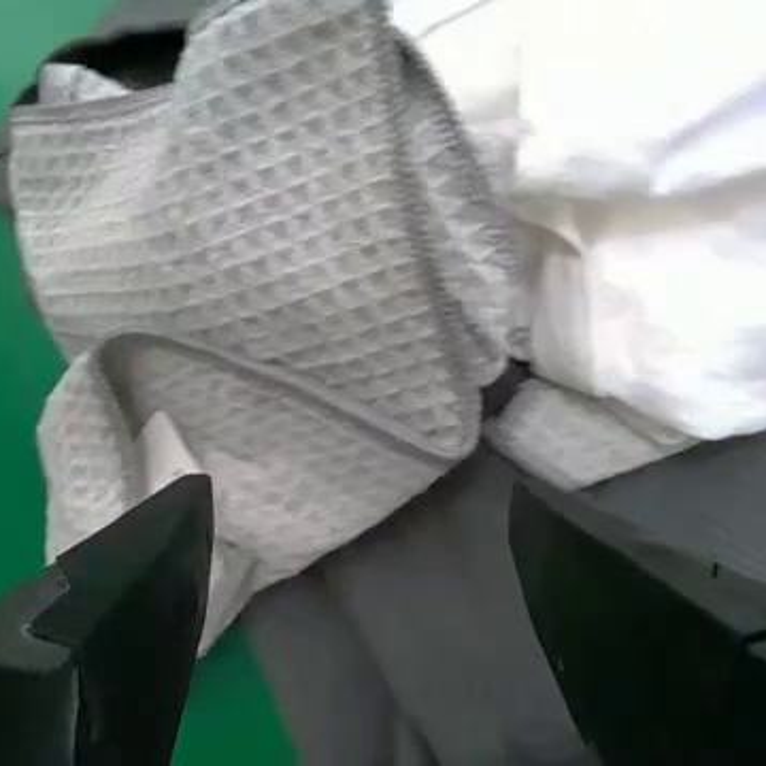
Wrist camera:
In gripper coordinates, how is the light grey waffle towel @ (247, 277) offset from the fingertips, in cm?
Left: 2.4 cm, then up: 2.1 cm, then forward: 8.0 cm

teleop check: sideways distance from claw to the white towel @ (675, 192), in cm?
Right: 7.6 cm

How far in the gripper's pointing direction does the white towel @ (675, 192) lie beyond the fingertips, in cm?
Around 7.0 cm

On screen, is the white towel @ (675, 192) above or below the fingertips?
Above

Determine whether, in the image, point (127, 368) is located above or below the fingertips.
Above

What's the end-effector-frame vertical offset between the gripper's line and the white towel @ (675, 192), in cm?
Up: 4.3 cm

